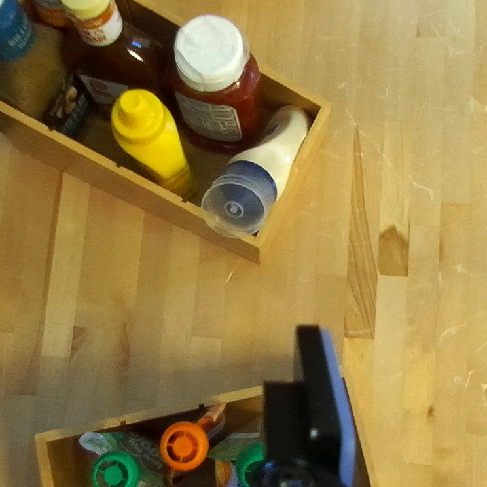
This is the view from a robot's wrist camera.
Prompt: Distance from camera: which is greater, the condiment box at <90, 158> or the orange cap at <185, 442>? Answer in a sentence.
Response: The condiment box is further away.

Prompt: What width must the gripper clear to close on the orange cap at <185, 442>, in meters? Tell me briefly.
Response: 0.032 metres or so.

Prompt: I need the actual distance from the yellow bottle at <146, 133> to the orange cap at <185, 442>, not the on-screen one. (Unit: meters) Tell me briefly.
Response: Roughly 0.234 metres.

